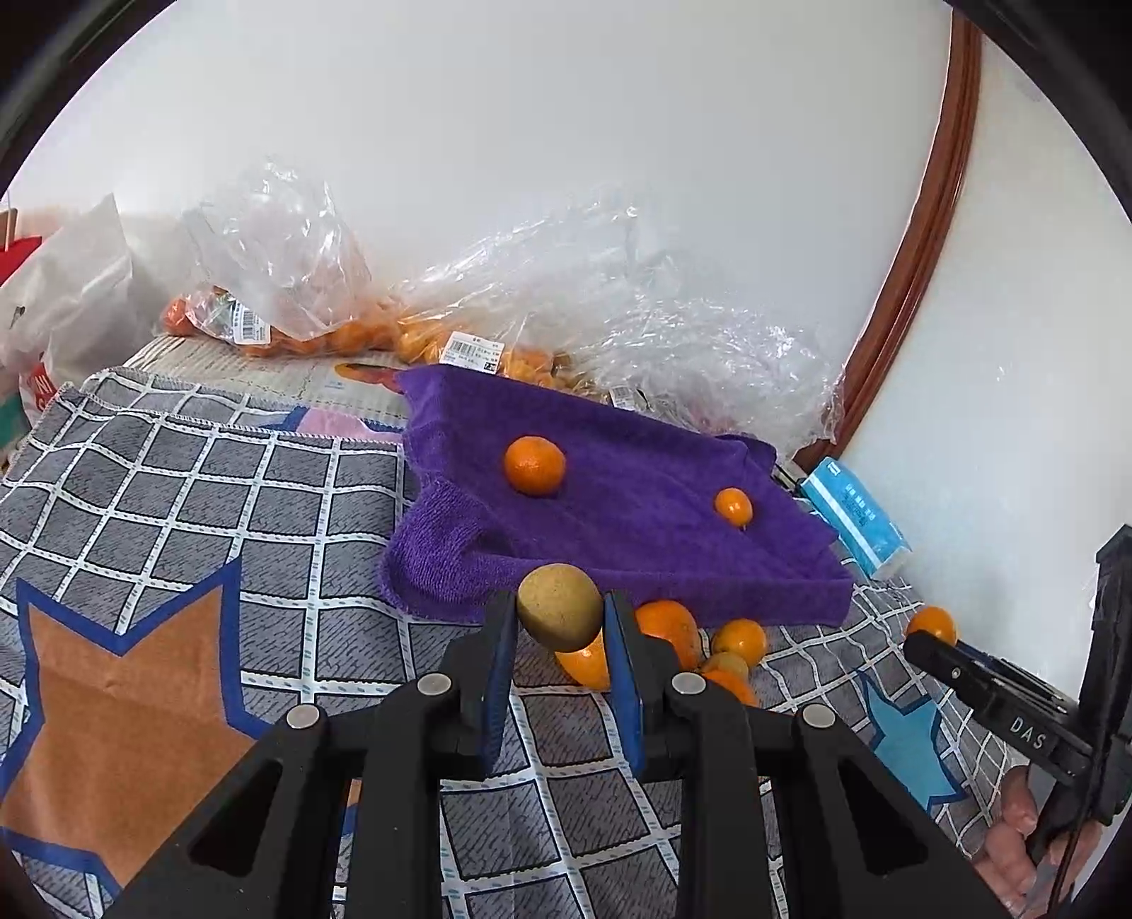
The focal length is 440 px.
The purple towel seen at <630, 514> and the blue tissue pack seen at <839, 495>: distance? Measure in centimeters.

Around 31.5 centimeters.

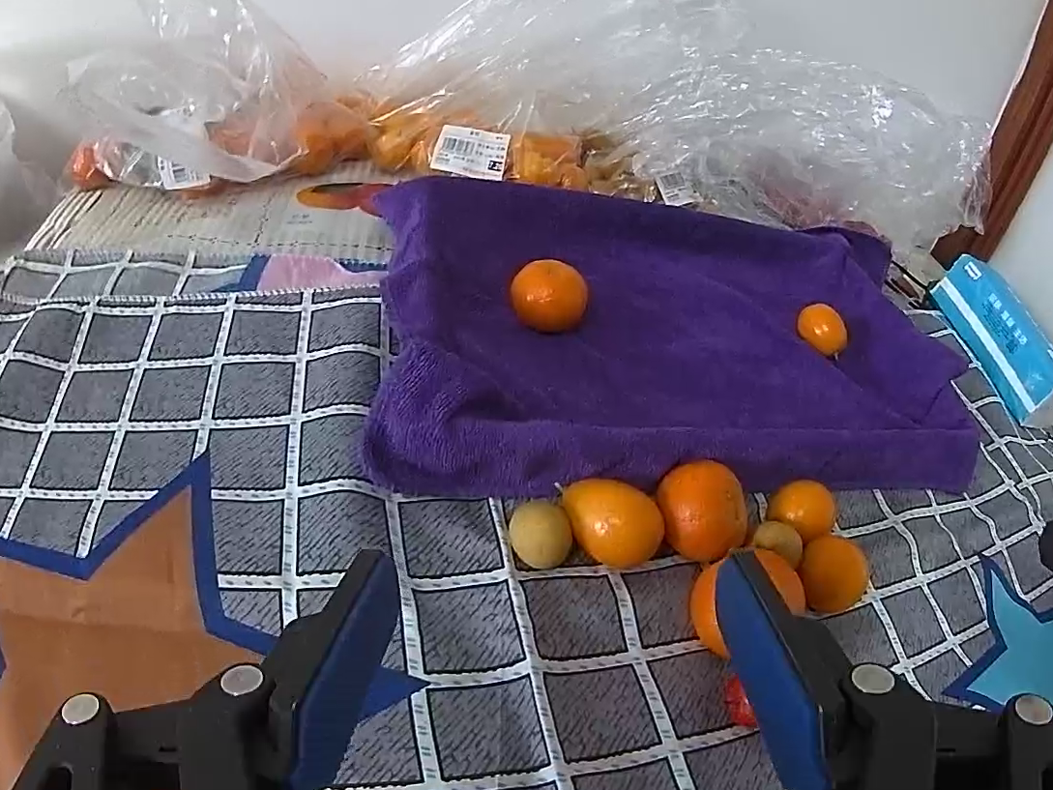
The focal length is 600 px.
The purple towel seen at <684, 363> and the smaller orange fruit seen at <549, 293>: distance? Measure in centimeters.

Around 8.5 centimeters.

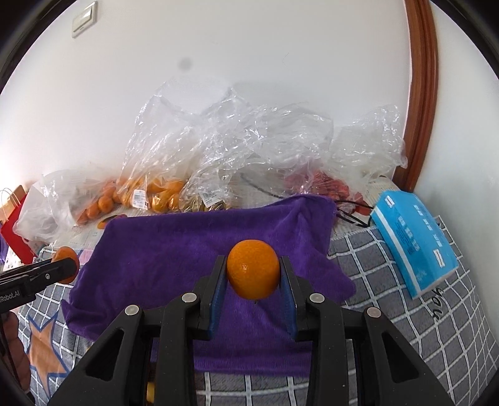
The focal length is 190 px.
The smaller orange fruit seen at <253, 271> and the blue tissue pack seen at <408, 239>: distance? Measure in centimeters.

Around 21.9 centimeters.

